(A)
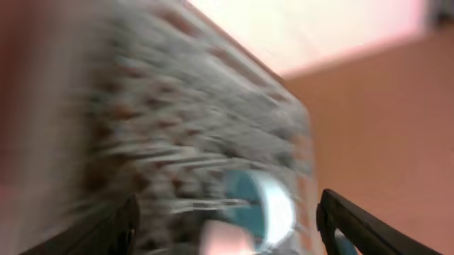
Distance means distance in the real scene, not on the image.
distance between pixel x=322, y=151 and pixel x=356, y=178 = 101 millimeters
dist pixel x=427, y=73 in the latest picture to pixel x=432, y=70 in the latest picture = 11 millimeters
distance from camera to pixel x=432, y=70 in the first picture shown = 499 millimeters
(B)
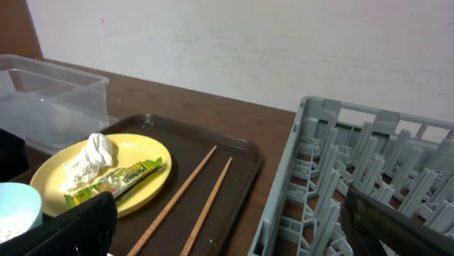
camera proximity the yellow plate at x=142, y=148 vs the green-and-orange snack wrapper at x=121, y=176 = the green-and-orange snack wrapper
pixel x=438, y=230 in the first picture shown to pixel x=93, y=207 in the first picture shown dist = 605 millimeters
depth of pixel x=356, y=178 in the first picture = 547 millimeters
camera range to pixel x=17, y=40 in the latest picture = 805 millimeters
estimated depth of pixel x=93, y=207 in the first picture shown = 221 millimeters
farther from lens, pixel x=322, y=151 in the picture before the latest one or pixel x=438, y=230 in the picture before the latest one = pixel x=322, y=151 in the picture before the latest one
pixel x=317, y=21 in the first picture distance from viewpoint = 474 millimeters
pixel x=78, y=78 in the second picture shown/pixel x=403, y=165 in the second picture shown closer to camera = pixel x=403, y=165 in the second picture shown
